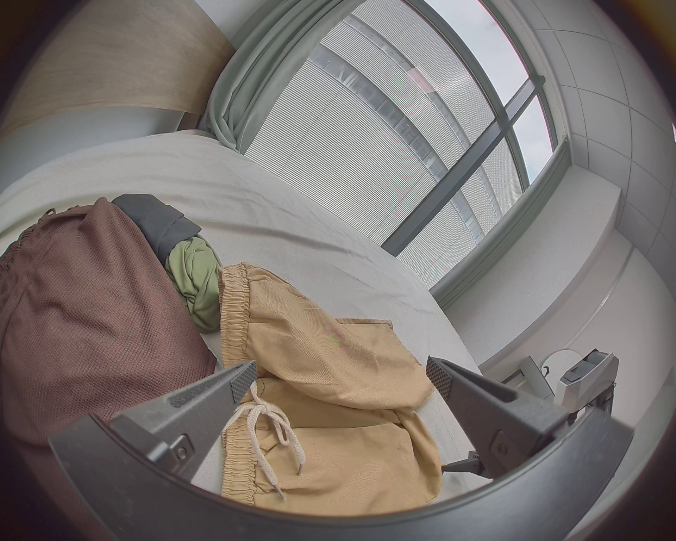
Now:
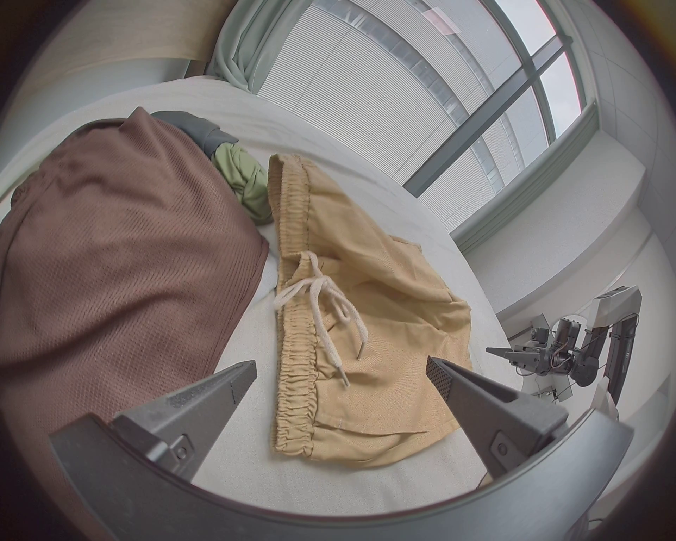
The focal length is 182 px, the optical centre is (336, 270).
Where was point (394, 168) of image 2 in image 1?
[374, 228]
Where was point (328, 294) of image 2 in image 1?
[269, 417]
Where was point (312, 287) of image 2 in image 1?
[250, 415]
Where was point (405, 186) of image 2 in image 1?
[384, 245]
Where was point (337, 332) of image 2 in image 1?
[277, 452]
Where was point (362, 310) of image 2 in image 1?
[308, 425]
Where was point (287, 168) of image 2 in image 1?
[227, 292]
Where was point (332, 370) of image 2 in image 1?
[269, 487]
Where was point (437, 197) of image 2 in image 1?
[417, 254]
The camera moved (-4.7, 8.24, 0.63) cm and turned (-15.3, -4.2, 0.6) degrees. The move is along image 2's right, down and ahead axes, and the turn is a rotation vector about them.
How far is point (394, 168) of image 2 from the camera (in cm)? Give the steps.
Same point in image 1: (374, 228)
Lens distortion: too large to triangulate
Depth ~ 125.6 cm
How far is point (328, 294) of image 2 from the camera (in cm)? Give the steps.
Same point in image 1: (269, 417)
Lens distortion: too large to triangulate
Depth ~ 18.3 cm
